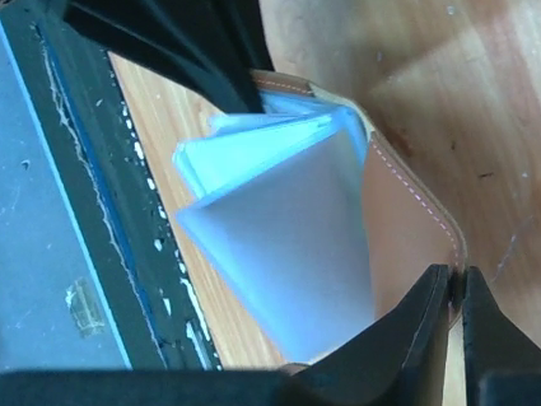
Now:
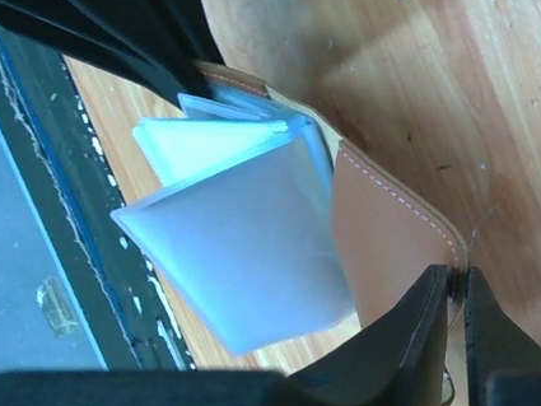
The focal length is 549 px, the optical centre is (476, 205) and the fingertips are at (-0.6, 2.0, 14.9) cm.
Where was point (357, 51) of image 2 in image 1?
[405, 63]
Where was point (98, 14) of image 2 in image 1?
[175, 24]
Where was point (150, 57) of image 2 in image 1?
[212, 66]
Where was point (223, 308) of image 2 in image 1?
[275, 307]
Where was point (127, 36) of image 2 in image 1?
[196, 45]
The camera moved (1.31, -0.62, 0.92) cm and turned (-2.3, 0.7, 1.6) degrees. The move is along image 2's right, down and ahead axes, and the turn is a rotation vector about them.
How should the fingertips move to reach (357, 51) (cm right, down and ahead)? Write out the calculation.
Match in image 1: (405, 63)
Lens distortion: small
With the camera's turn undone = (405, 63) rotated by (2.3, -0.7, -1.6) degrees = (393, 41)
Disparity in x = 393 - 357 = 36 px
Pixels from centre = 393 - 476 = -83 px
Depth = (focal length * move right - pixels from centre * move ahead) / disparity = (549 * 1.31 - (-83) * 0.92) / 36 = (719.19 - (-76.36)) / 36 = 795.55 / 36 = 22.1 cm
Right of the camera = (x - centre x) * depth / focal length = (357 - 476) * 22.1 / 549 = -4.8 cm
Down from the camera = (y - centre y) * depth / focal length = (51 - 205) * 22.1 / 549 = -6.2 cm
From the fingertips = (right, down, depth) - fingertips = (-4.8, -6.2, 22.1) - (-0.6, 2.0, 14.9) = (-4.2, -8.2, 7.2) cm
Would the fingertips close on that exact spot? no
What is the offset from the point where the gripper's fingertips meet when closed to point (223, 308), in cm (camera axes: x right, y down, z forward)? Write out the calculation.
Match in image 1: (275, 307)
Lens distortion: small
With the camera's turn undone = (275, 307) rotated by (2.3, -0.7, -1.6) degrees = (271, 290)
Disparity in x = 271 - 223 = 48 px
Pixels from centre = 271 - 476 = -205 px
Depth = (focal length * move right - pixels from centre * move ahead) / disparity = (549 * 1.31 - (-205) * 0.92) / 48 = (719.19 - (-188.6)) / 48 = 907.79 / 48 = 18.9 cm
Right of the camera = (x - centre x) * depth / focal length = (223 - 476) * 18.9 / 549 = -8.7 cm
Down from the camera = (y - centre y) * depth / focal length = (308 - 205) * 18.9 / 549 = 3.5 cm
From the fingertips = (right, down, depth) - fingertips = (-8.7, 3.5, 18.9) - (-0.6, 2.0, 14.9) = (-8.1, 1.5, 4.0) cm
Would the fingertips close on that exact spot? no
